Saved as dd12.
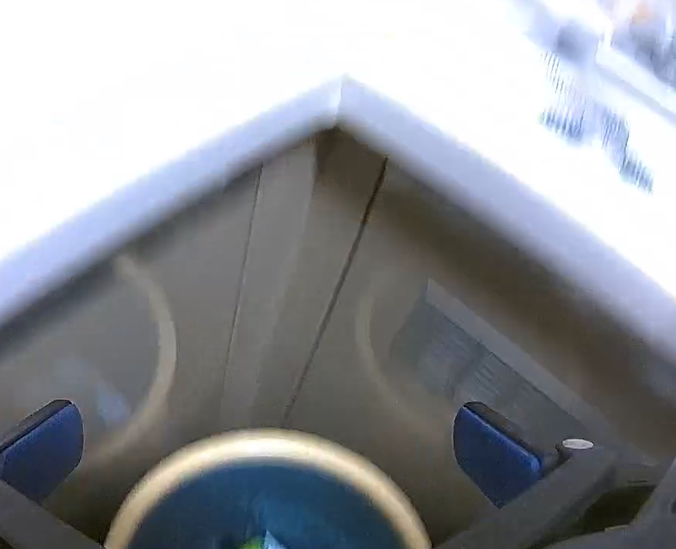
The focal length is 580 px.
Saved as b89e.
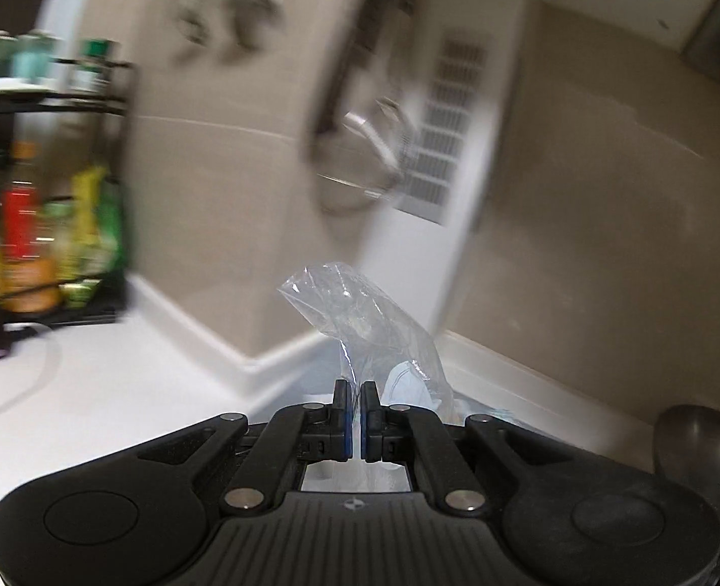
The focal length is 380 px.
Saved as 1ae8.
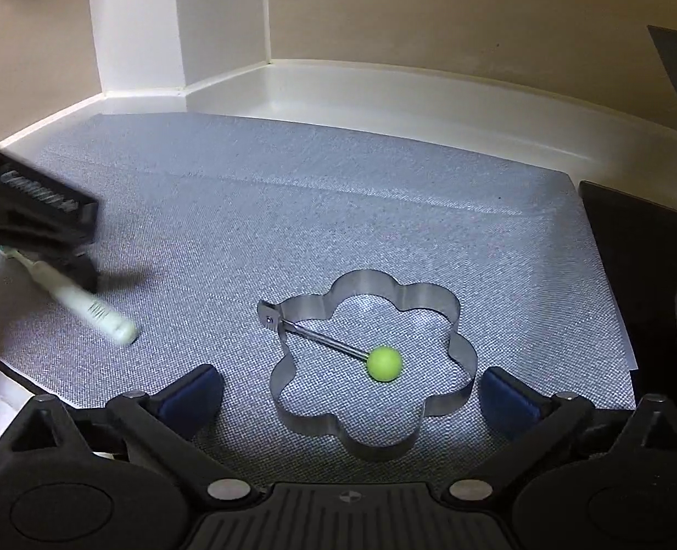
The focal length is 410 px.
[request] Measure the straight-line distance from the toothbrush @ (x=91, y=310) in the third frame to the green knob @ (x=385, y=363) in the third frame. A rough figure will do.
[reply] 14 cm.
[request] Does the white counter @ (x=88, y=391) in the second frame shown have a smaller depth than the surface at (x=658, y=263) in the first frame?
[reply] No.
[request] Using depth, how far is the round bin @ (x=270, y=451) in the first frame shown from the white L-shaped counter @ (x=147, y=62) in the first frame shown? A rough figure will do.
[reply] 37 cm.
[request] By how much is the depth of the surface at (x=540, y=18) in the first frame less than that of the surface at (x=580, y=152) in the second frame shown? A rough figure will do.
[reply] 11 cm.
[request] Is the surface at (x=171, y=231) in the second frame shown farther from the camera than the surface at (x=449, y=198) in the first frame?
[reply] Yes.
